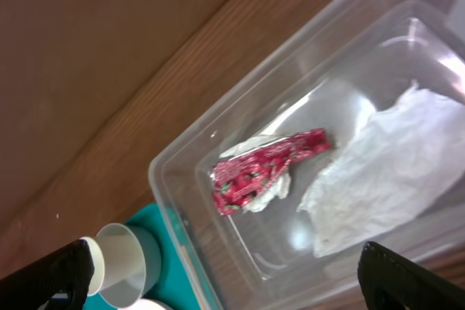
How far does the hand have to reach forward to get level with the red wrapper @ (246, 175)? Answer in mm.
Answer:
roughly 199 mm
left or right of the gripper, the red wrapper?
Answer:
right
